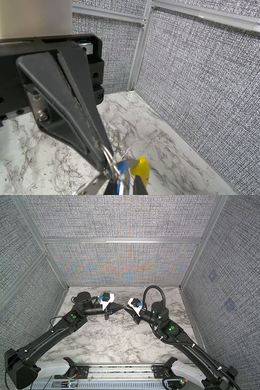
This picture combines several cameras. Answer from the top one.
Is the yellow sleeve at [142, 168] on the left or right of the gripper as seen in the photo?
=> right
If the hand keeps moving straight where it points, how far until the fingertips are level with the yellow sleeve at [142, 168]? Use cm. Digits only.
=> 2.1
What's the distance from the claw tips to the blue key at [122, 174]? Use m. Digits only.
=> 0.014
